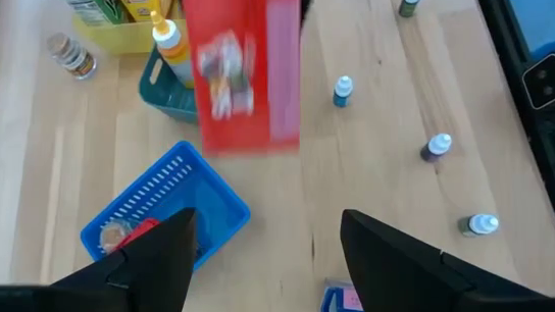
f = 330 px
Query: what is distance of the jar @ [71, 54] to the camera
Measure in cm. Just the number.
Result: 44.2
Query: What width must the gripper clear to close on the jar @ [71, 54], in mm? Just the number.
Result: 37
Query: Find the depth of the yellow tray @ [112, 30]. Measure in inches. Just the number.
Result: 16.6
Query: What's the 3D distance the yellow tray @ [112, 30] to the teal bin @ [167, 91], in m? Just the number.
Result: 0.105
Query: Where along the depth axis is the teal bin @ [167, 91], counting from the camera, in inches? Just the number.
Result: 16.8
